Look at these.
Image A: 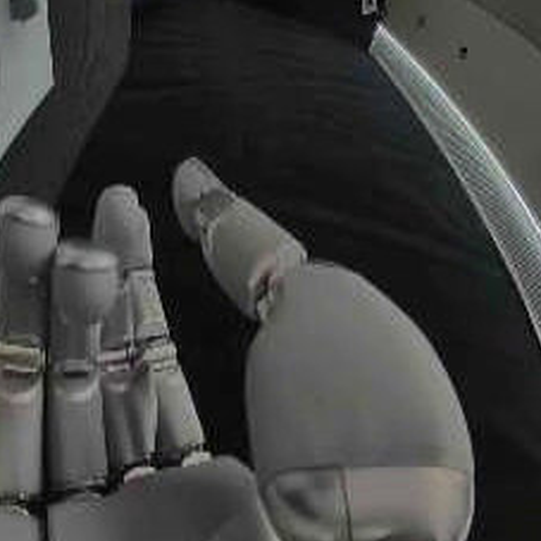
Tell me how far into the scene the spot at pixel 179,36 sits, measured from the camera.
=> about 178 cm
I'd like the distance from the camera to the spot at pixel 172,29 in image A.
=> about 183 cm
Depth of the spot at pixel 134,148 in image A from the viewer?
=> about 111 cm
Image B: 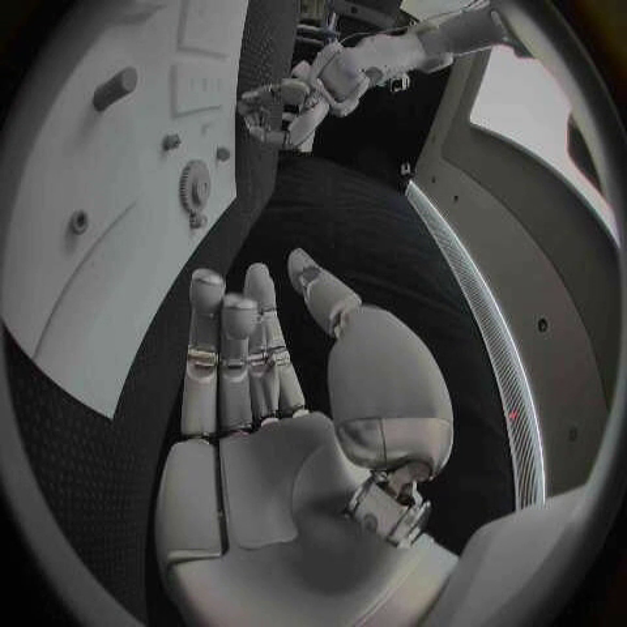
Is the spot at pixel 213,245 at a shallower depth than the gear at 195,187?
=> nope
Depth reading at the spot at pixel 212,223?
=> about 27 cm
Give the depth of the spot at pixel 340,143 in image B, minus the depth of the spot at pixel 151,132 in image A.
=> 85 cm
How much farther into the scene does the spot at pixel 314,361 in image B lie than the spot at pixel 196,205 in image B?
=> about 54 cm
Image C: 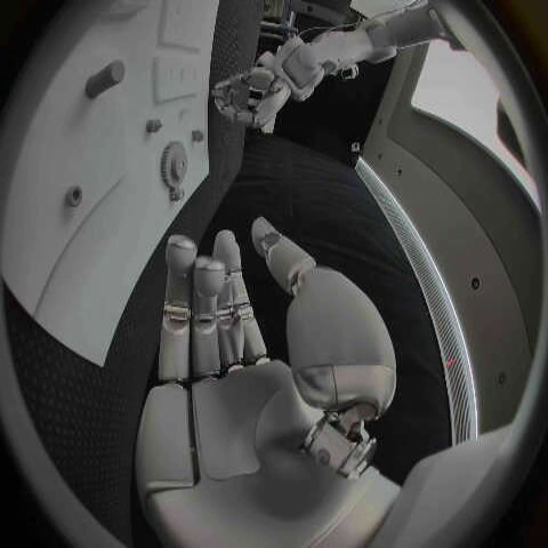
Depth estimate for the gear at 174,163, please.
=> about 18 cm
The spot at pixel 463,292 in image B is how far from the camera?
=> about 130 cm
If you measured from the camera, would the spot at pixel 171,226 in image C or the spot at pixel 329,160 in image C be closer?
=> the spot at pixel 171,226 in image C
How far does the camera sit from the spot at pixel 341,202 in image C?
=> about 152 cm
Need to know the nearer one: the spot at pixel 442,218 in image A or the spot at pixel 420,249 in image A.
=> the spot at pixel 420,249 in image A
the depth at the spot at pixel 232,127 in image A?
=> about 133 cm
